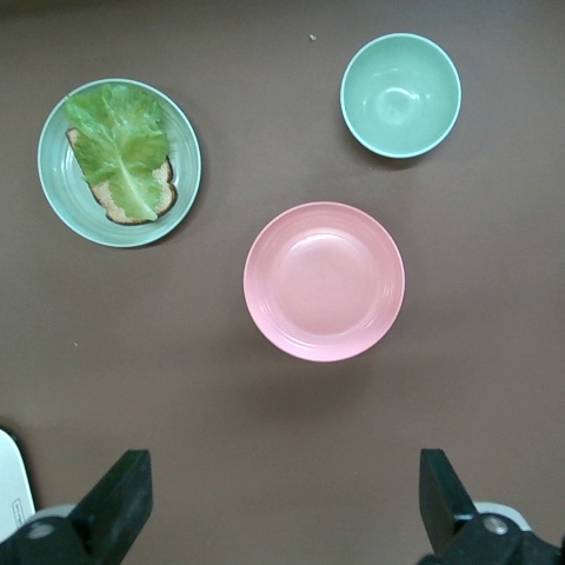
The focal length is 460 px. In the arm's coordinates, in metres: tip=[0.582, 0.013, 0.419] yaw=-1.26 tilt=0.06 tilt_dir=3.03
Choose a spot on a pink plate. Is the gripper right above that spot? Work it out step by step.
Pink plate: pixel (324, 271)
Going straight down, the gripper lands at: (315, 289)
Error right in the picture ~ 0.011 m
Error up in the picture ~ 0.024 m
Picture right, in the arm's axes = (cos(yaw), sin(yaw)) = (cos(-1.26), sin(-1.26)) = (0.306, -0.952)
Picture up, in the arm's axes = (-sin(yaw), cos(yaw)) = (0.952, 0.306)
Move = error right * picture right + error up * picture up = 0.011 * (0.306, -0.952) + 0.024 * (0.952, 0.306) = (0.026, -0.003) m
Target = tip + move = (0.582, 0.013) + (0.026, -0.003) = (0.608, 0.010) m
Length of the move = sqrt(0.026**2 + (-0.003)**2) = 0.026 m
Lined up (within 0.02 m)? 0.026 >= 0.02, so no
